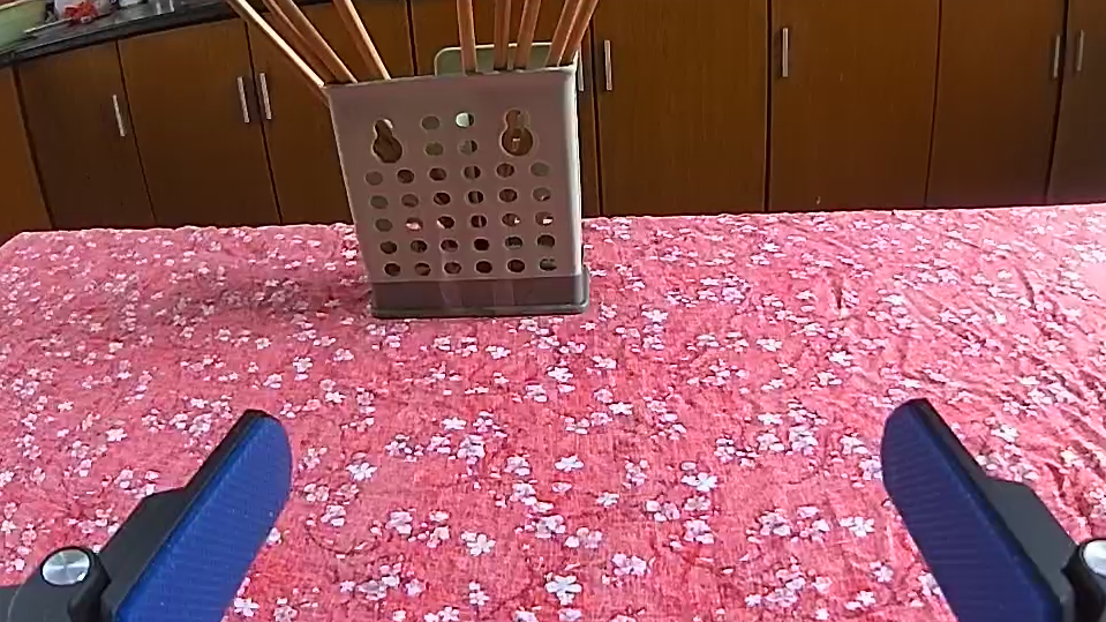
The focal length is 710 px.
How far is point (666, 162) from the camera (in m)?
1.54
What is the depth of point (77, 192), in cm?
153.8
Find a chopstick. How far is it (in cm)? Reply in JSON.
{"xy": [521, 64], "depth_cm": 34.4}
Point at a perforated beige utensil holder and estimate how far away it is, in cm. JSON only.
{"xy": [458, 169], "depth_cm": 36.7}
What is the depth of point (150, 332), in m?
0.39
